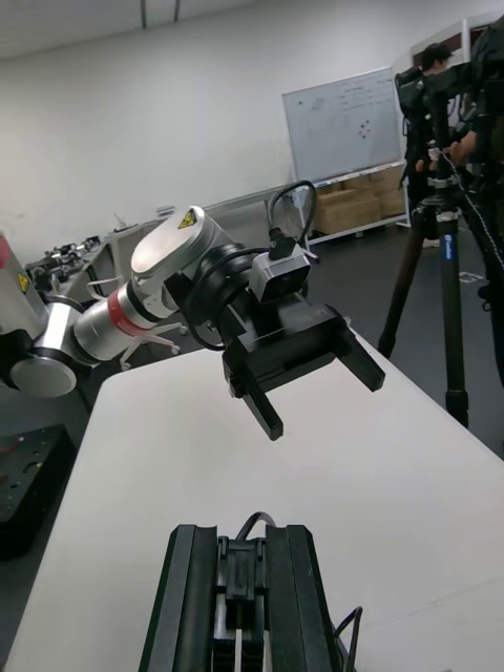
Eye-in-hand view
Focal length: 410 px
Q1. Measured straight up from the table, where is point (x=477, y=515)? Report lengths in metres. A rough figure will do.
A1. About 0.00 metres.

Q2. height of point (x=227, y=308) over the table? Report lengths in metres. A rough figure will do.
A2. About 0.36 metres.

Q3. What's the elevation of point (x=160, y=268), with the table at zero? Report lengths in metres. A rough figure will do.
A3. About 0.40 metres.

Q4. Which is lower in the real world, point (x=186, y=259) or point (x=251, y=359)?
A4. Point (x=251, y=359).

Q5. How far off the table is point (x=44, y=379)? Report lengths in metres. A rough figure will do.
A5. About 0.29 metres.

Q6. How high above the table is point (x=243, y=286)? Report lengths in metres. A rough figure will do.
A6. About 0.38 metres.

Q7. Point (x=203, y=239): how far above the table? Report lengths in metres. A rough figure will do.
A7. About 0.42 metres.

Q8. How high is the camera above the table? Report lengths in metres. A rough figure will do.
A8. About 0.49 metres.

